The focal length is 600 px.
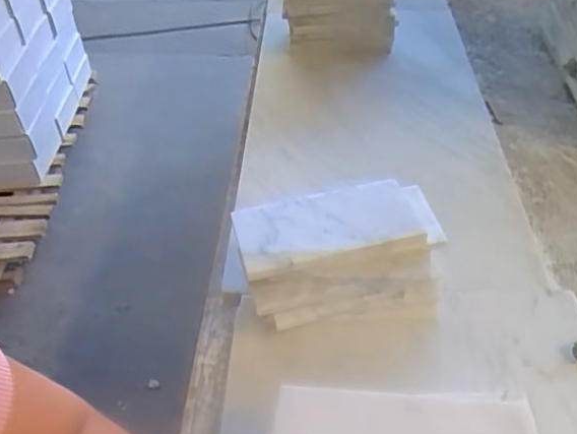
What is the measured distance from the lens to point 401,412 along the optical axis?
0.35 m

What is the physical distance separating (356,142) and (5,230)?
1.08m

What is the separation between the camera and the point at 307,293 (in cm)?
47.3

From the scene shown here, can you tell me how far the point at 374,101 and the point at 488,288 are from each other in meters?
0.31

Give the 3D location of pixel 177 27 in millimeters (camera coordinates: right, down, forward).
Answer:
(-334, -571, 1838)

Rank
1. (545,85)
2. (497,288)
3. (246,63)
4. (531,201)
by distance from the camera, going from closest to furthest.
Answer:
(497,288) < (531,201) < (545,85) < (246,63)

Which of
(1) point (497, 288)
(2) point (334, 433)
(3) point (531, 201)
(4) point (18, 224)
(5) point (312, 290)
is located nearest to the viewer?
(2) point (334, 433)

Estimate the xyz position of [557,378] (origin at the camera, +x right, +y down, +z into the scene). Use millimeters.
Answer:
(211, 127, 452)

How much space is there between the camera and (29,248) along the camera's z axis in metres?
1.45

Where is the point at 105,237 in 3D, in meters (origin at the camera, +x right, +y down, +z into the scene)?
(-0.481, 0.054, 1.604)

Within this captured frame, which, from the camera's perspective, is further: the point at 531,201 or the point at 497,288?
the point at 531,201

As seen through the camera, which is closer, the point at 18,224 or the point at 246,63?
the point at 18,224

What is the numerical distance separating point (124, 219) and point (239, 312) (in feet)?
3.86

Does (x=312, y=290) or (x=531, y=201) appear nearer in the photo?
(x=312, y=290)

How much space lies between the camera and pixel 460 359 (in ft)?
1.59

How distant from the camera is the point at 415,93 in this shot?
729 mm

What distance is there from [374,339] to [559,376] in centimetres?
14.8

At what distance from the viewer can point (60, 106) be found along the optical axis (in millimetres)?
1580

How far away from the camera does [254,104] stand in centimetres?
73.1

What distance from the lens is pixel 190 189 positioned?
5.327 feet

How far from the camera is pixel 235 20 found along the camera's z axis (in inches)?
71.06

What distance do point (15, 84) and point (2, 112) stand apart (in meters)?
0.07

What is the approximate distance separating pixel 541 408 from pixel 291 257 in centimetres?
22.1
